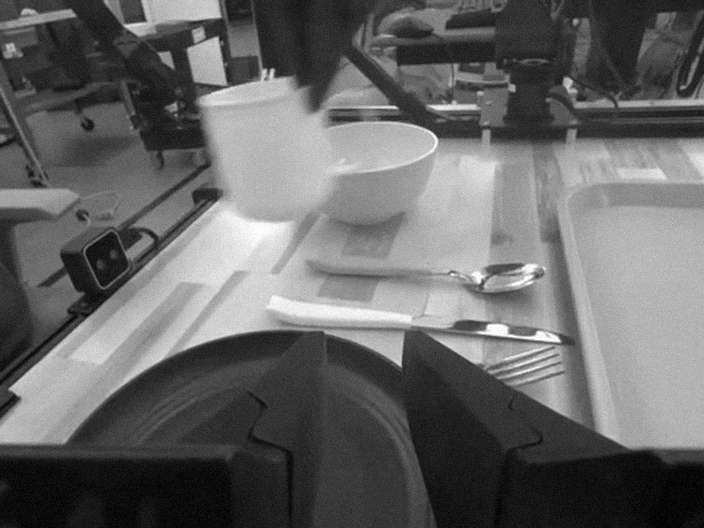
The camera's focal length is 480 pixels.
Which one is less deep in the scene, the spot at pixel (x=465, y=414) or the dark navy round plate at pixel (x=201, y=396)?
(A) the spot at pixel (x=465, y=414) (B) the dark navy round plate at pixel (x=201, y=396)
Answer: (A) the spot at pixel (x=465, y=414)
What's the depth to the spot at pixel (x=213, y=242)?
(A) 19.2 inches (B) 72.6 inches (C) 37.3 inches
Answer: (A) 19.2 inches
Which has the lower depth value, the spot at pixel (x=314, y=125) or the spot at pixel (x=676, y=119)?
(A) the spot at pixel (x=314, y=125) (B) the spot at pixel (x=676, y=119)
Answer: (A) the spot at pixel (x=314, y=125)
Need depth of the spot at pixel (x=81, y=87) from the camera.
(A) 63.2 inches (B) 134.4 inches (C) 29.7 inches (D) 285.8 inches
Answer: (B) 134.4 inches
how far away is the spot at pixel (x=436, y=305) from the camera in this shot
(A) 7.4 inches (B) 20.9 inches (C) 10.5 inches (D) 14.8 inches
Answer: (D) 14.8 inches
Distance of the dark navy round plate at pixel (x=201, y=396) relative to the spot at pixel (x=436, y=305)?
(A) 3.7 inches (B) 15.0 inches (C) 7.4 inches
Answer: (C) 7.4 inches
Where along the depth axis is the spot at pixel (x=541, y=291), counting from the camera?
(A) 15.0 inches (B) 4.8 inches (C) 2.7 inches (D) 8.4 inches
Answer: (A) 15.0 inches
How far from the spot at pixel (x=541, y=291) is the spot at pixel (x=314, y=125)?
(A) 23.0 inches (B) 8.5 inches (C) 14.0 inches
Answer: (B) 8.5 inches
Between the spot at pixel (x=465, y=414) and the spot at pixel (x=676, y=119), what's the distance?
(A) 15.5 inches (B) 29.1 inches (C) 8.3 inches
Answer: (B) 29.1 inches
